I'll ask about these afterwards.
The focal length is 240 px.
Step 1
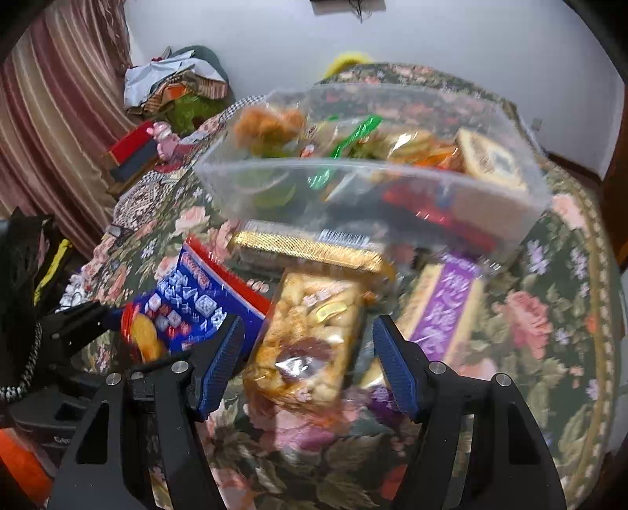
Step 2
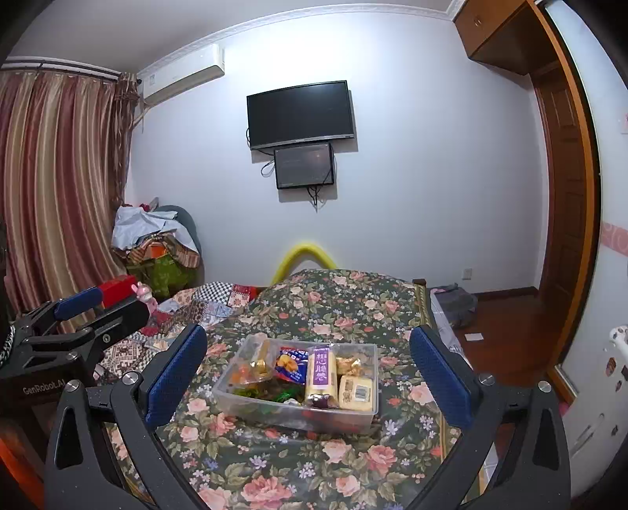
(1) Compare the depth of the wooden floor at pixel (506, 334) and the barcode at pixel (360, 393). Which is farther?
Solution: the wooden floor
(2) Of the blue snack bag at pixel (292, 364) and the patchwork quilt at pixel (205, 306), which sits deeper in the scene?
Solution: the patchwork quilt
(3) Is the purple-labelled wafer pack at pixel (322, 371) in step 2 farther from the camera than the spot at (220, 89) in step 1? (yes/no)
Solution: no
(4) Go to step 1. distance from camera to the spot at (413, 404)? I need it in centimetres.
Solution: 6.1cm
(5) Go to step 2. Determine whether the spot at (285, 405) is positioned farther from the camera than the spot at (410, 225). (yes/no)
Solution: no
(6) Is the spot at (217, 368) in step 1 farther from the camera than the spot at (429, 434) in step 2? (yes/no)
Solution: no
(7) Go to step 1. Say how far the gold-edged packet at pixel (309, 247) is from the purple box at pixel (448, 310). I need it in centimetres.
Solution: 9.1cm
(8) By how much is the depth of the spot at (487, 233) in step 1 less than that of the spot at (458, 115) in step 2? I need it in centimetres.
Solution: 114.2cm
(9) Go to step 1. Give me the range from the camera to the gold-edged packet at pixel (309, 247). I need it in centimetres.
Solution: 15.1cm
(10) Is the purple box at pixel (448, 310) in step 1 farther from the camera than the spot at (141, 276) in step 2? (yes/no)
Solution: no
